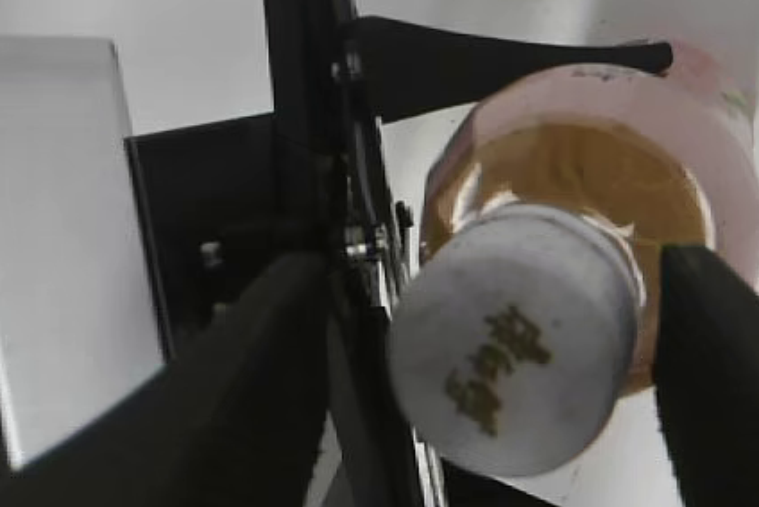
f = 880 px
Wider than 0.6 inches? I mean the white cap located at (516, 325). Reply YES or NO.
YES
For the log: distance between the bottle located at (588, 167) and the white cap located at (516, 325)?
Approximately 0.044 meters.
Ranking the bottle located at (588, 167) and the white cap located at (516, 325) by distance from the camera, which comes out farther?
The bottle is more distant.
